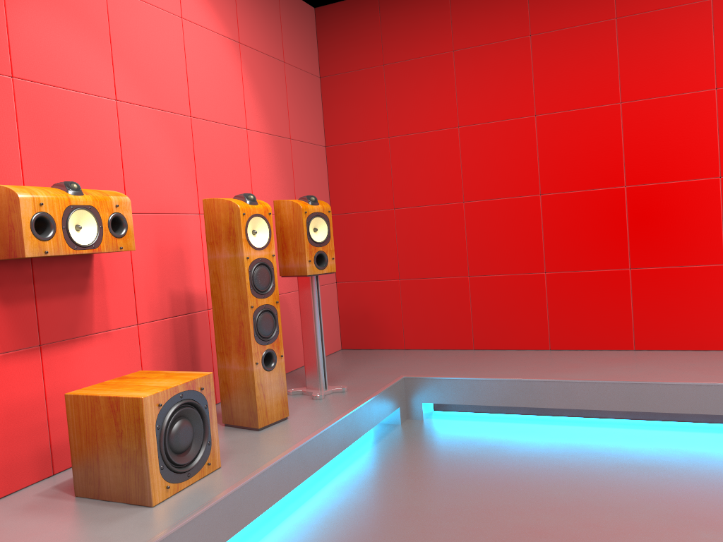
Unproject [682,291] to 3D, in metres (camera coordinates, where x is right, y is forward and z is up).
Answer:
(1.89, 3.69, -0.12)

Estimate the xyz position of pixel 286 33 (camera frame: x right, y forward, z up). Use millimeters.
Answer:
(-497, 4141, 1571)

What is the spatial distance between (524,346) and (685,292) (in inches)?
39.8

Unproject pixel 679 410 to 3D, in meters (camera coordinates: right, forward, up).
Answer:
(1.54, 3.02, -0.67)

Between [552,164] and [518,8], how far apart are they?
3.29 ft

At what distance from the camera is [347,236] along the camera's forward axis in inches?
180

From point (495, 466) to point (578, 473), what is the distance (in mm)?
355

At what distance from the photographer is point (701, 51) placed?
3.56 metres

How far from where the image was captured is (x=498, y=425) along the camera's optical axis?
11.1 feet

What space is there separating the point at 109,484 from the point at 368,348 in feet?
8.67

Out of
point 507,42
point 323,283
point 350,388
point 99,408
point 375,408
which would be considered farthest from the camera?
point 323,283

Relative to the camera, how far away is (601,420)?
10.9ft

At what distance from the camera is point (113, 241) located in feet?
7.90

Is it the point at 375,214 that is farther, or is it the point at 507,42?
the point at 375,214

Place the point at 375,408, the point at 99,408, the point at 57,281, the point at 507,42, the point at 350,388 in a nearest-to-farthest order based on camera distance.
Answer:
the point at 99,408
the point at 57,281
the point at 375,408
the point at 350,388
the point at 507,42

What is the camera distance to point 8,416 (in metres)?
2.23

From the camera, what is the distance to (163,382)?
2.19 m

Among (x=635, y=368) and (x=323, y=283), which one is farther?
(x=323, y=283)

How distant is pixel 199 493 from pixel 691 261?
304 centimetres

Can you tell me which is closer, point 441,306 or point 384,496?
point 384,496

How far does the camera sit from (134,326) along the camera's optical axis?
9.17ft

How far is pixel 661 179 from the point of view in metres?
3.69

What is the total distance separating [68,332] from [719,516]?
2496 mm
